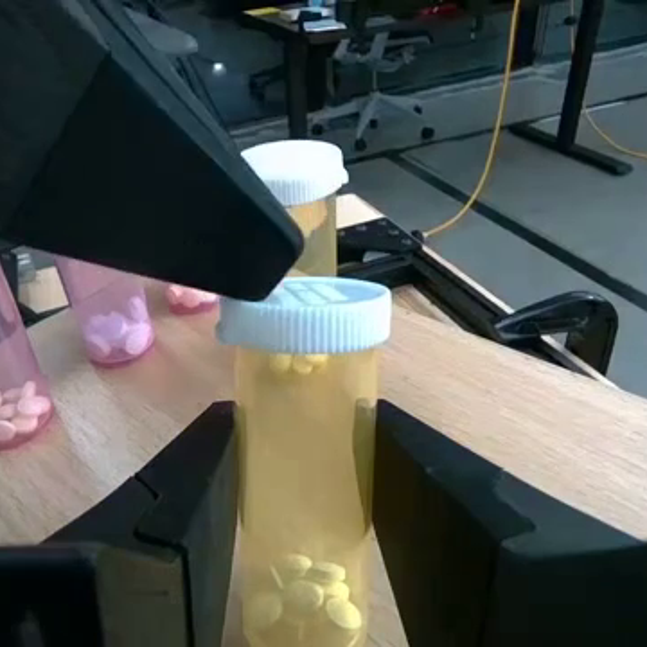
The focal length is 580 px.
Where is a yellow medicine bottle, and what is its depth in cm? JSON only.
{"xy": [299, 164], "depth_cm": 13.4}
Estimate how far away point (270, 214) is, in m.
0.079
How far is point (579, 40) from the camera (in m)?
2.573
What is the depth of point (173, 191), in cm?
7.2
